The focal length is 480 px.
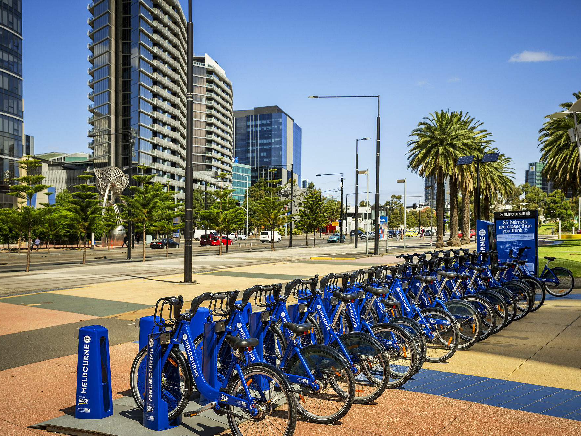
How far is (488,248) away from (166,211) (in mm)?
20626

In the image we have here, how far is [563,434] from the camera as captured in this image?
13.7 feet

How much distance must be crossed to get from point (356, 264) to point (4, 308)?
17454 millimetres

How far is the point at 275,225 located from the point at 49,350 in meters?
38.8

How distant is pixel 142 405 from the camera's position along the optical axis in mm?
4799

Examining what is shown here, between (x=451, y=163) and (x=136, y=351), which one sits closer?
(x=136, y=351)

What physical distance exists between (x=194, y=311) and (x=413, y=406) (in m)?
2.43

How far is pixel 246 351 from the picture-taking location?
14.2 ft

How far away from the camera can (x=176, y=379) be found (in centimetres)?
451

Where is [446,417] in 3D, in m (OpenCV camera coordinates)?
(1.49, 1.91, 4.61)

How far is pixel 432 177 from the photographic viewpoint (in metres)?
41.8

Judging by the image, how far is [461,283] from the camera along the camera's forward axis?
927cm

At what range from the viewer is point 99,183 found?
64.2m

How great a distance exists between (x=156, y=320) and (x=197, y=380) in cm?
83

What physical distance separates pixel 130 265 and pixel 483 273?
2180 cm

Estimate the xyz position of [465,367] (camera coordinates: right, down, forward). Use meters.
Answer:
(2.31, 1.97, 6.36)

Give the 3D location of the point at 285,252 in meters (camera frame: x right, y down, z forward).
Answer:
(-0.43, 2.85, 39.97)

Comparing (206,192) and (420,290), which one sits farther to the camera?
(206,192)

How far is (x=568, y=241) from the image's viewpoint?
43.8m

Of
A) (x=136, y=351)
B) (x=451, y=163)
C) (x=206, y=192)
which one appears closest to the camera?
(x=136, y=351)

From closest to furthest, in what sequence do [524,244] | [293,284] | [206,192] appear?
[293,284]
[524,244]
[206,192]

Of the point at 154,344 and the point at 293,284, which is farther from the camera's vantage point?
the point at 293,284

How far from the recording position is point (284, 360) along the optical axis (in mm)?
4856
